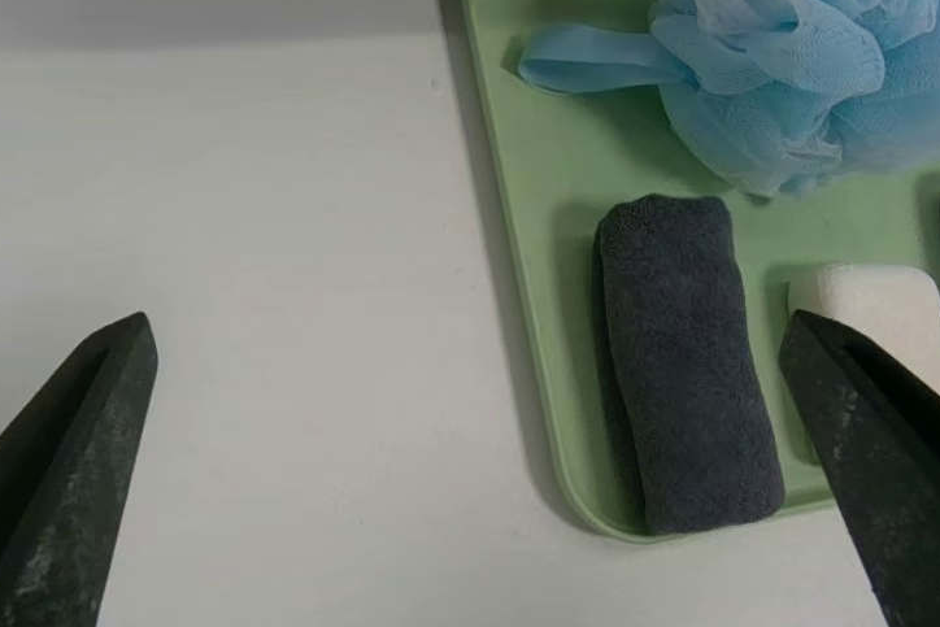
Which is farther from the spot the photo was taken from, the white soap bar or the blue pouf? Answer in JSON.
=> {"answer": "white soap bar"}
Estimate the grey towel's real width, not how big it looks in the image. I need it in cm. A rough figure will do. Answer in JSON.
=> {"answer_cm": 5}
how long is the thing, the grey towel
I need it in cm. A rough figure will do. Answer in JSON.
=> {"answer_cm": 13}
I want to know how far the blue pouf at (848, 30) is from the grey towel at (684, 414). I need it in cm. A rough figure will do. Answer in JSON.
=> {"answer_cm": 14}
